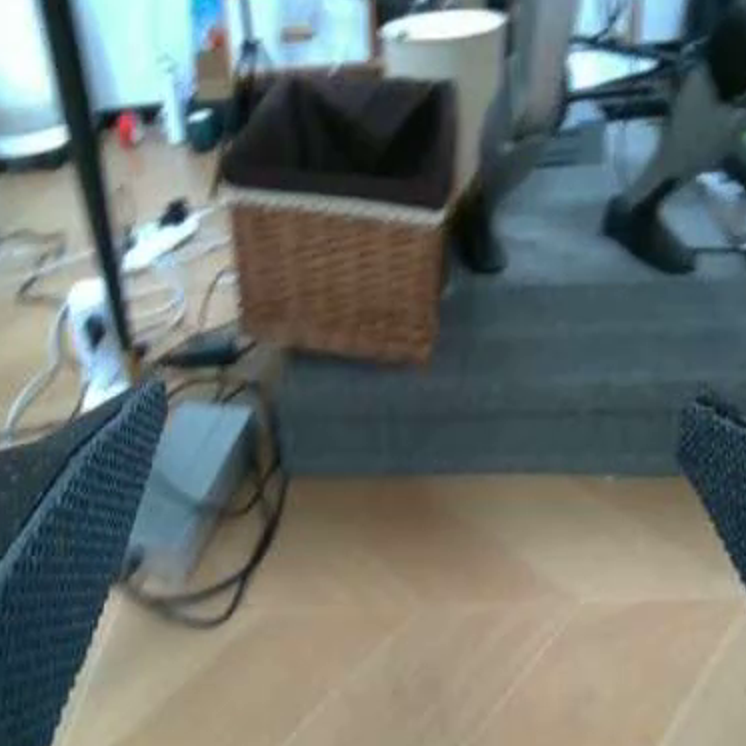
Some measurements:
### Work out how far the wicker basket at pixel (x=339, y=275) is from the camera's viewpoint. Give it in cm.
94.5 cm.

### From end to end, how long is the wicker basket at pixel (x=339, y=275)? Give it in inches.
Best guess, 11.5 in.

